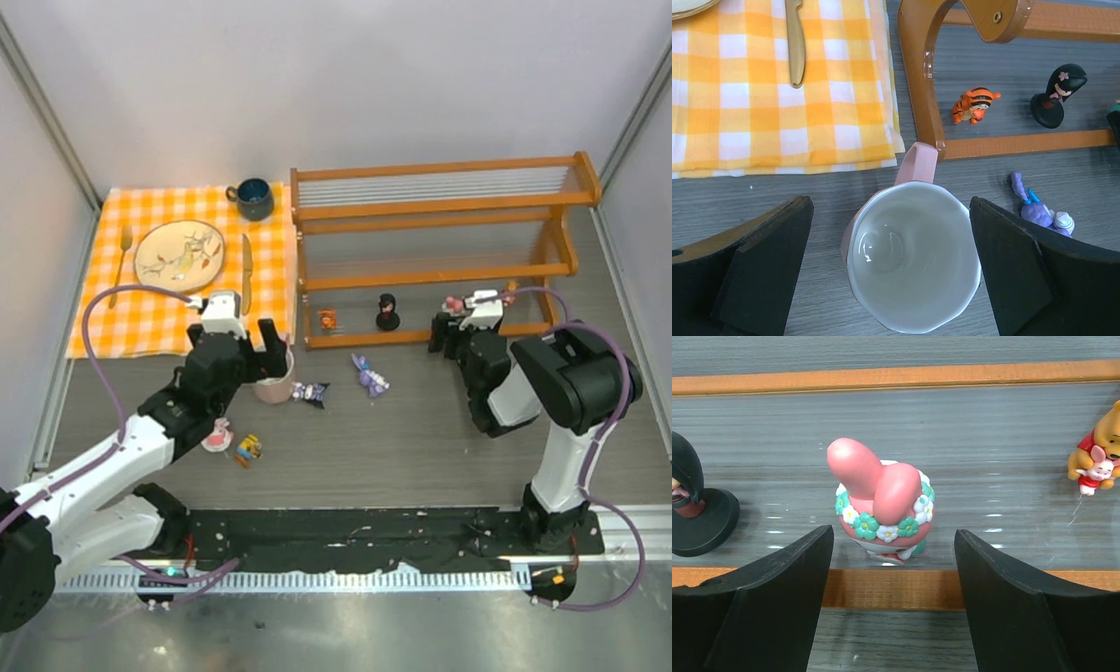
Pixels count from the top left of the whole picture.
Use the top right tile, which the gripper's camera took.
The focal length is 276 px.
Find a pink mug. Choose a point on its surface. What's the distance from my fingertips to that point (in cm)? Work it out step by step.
Where the fingertips would meet: at (890, 203), depth ≈ 14.9 cm
Pink mug: at (913, 256), depth ≈ 23.7 cm
Forward = object depth - fingertip depth = 23.7 - 14.9 = 8.8 cm
Right of the fingertips ≈ 1.8 cm
Down from the fingertips ≈ 5.6 cm
Total distance = √(forward² + right² + down²) = √(8.8² + 1.8² + 5.6²) = 10.6 cm
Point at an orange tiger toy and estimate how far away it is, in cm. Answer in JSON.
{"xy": [974, 105], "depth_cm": 25.4}
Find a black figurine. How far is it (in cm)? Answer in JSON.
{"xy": [1055, 95], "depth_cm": 30.4}
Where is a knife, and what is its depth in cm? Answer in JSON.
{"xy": [796, 42], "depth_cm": 28.3}
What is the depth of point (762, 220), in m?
0.103
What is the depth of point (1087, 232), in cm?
32.5
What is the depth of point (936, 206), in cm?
18.5
